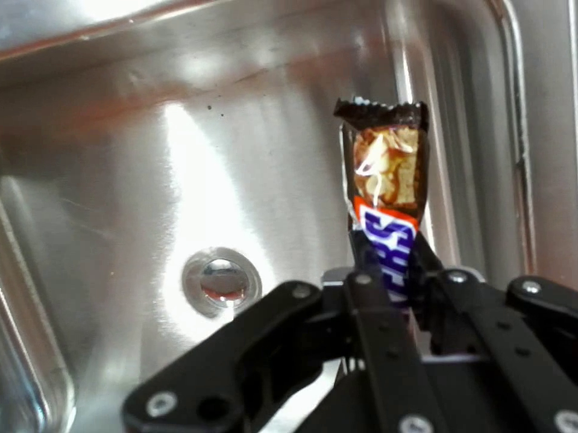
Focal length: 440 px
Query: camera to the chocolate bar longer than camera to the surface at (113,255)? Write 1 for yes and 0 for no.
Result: 0
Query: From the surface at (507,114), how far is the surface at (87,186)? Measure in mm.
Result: 306 mm.
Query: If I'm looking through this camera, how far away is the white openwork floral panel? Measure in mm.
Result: White openwork floral panel not found.
